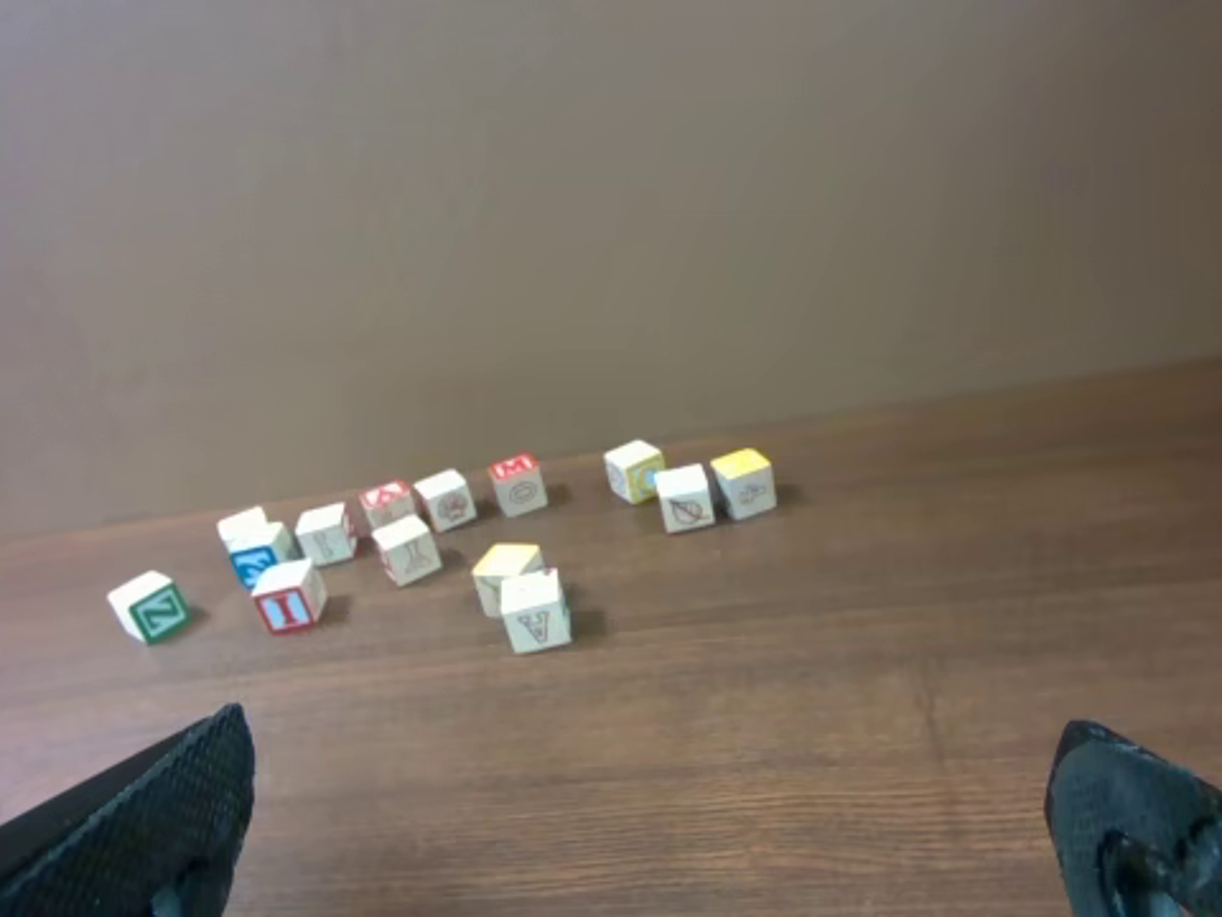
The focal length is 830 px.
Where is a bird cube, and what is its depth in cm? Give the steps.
Pixel: (146, 599)
Edge pixels: (135, 578), (163, 635)
Span in pixels = √((163 - 135)² + (635 - 578)²) = 64 px
True span ≈ 4.0 cm
Distance = focal length · true span / span in pixels = 830 · 4.0 / 64 = 51.9 cm
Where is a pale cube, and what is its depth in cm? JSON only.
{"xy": [510, 561], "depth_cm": 46.1}
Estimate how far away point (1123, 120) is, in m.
0.527
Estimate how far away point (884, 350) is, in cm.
60.3
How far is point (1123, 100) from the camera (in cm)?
52.2
